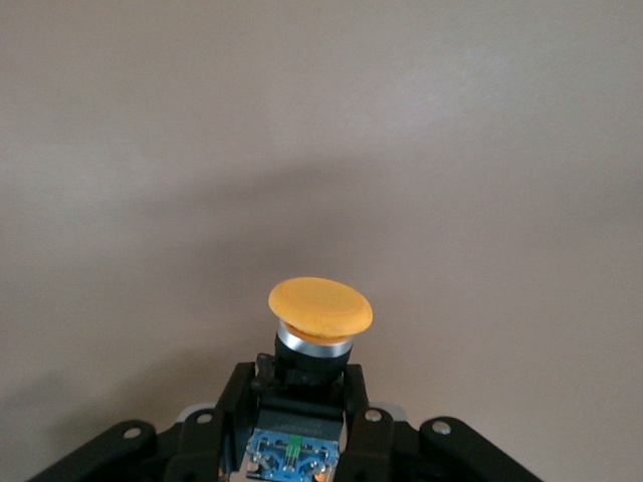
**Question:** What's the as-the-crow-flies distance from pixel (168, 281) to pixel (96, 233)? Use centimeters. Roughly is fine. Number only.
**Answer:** 11

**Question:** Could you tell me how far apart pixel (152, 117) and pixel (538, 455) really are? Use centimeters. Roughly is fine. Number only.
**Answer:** 65

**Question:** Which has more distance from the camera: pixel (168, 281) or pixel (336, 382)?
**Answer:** pixel (168, 281)

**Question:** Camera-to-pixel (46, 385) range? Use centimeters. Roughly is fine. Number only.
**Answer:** 56

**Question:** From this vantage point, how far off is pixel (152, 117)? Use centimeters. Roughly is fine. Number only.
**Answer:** 44

